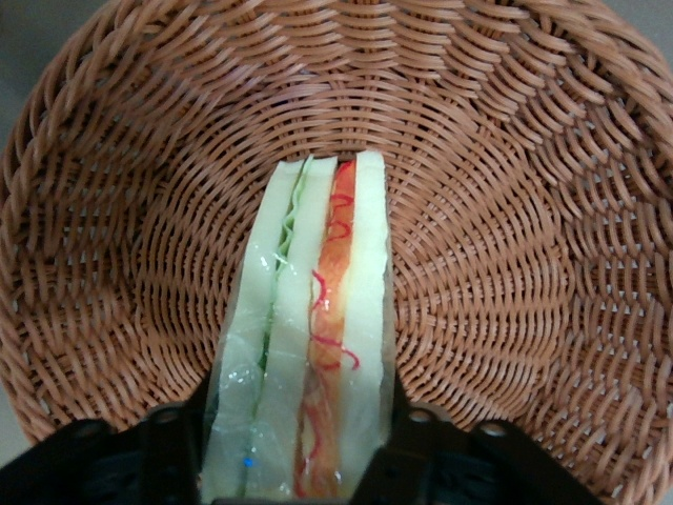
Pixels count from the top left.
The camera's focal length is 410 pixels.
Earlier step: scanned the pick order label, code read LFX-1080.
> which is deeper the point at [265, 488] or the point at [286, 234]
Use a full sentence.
As for the point at [265, 488] and the point at [286, 234], the farther away is the point at [286, 234].
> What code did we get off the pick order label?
LFX-1080
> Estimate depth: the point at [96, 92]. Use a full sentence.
Seen from the camera, the point at [96, 92] lies at a depth of 14.8 cm.
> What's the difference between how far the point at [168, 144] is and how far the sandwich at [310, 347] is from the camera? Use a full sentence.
The point at [168, 144] is more remote from the camera than the sandwich at [310, 347] by 6.1 cm.
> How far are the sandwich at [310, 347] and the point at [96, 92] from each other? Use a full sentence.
The real-world distance between the sandwich at [310, 347] and the point at [96, 92] is approximately 12.2 cm.
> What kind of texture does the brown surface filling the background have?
woven wicker
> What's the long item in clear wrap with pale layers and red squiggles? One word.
Sandwich
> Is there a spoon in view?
No, there's no spoon in view.
